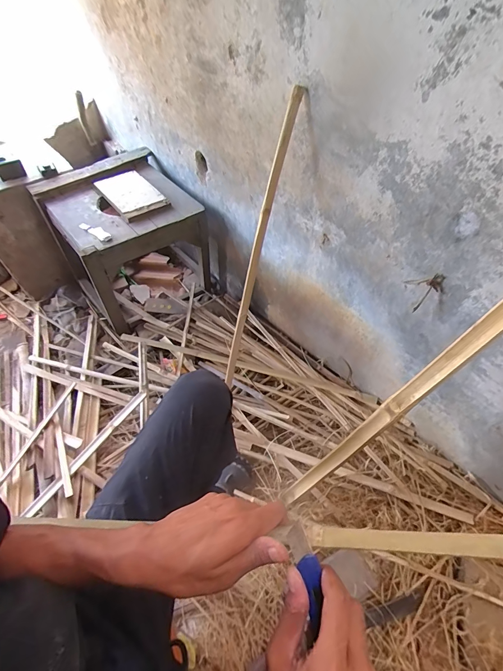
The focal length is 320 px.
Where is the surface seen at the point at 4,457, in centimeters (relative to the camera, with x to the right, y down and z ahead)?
(-70.1, 34.5, 91.8)

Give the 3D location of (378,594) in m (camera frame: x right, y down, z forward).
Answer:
(0.286, 0.584, 0.730)

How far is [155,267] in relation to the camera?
143.3 centimetres

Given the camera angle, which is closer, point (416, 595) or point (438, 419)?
point (416, 595)

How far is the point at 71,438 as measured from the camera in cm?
92.0

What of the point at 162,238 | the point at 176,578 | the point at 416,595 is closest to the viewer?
the point at 176,578

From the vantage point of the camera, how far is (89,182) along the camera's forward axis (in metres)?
1.06

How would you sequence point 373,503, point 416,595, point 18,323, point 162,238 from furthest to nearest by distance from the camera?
point 18,323
point 162,238
point 373,503
point 416,595

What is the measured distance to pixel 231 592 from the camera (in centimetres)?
74.6

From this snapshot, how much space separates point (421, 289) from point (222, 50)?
2.252ft

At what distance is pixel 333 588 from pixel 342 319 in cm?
74.0

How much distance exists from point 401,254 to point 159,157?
914 millimetres

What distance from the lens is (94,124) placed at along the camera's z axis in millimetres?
1240

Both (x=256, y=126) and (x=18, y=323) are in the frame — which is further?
(x=18, y=323)

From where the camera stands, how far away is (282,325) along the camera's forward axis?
121.2 cm

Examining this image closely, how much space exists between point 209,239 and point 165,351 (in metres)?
0.46

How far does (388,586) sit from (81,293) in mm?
1355

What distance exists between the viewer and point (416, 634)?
697mm

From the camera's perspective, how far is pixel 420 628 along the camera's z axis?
703mm

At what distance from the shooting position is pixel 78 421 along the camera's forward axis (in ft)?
3.20

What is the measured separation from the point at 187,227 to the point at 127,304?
1.399 feet

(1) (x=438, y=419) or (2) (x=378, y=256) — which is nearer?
(2) (x=378, y=256)

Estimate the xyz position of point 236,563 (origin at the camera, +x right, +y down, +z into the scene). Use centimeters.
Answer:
(-1.3, 20.3, 28.8)
